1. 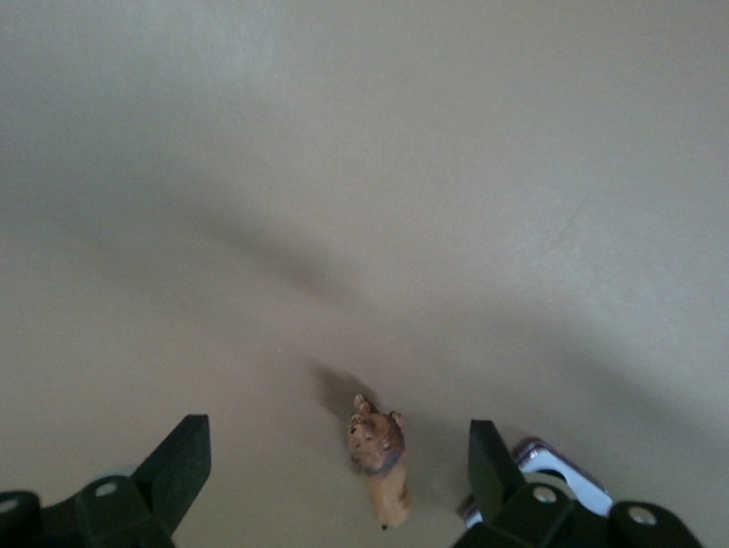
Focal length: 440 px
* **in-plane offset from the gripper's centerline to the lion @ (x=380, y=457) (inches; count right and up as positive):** [+0.7, -2.1]
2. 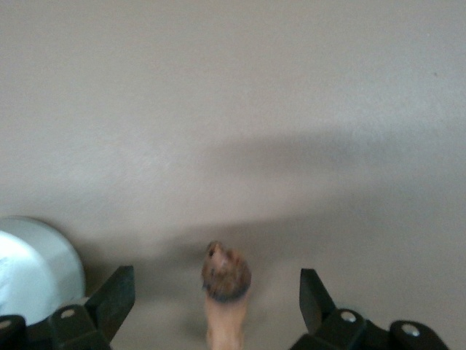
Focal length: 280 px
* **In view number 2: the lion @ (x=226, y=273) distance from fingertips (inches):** 0.7
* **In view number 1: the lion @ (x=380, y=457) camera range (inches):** 10.4
